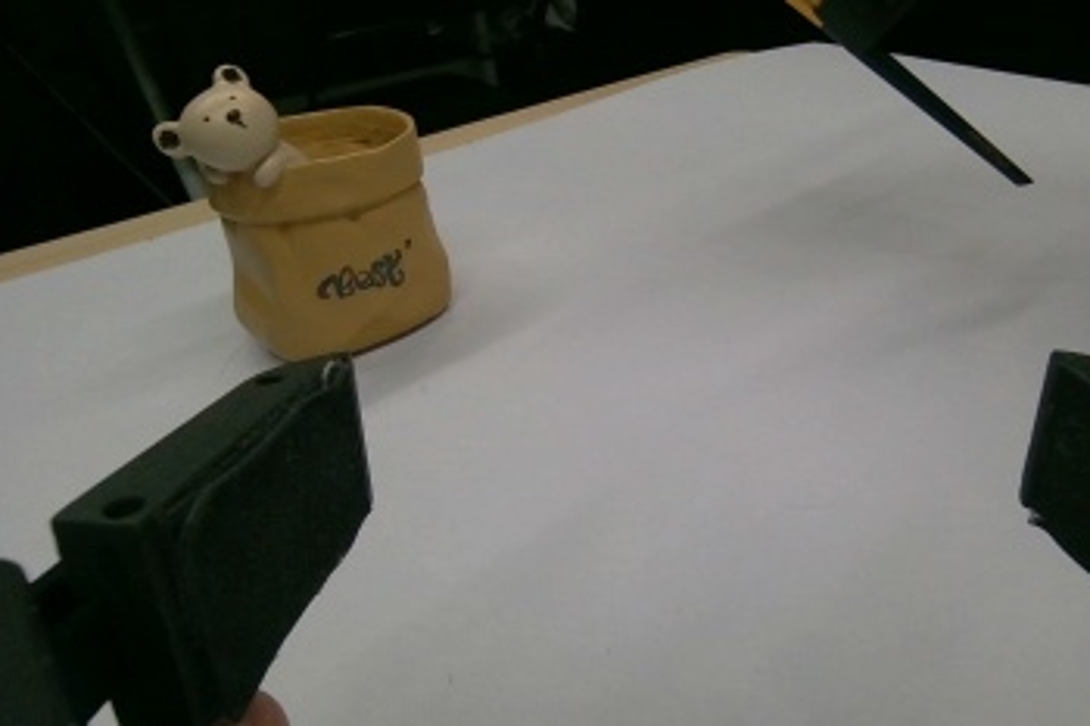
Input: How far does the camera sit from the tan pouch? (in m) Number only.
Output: 0.244
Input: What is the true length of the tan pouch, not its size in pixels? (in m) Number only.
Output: 0.100
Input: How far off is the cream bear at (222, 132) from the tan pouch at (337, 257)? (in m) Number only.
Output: 0.053
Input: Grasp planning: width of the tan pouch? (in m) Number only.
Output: 0.070
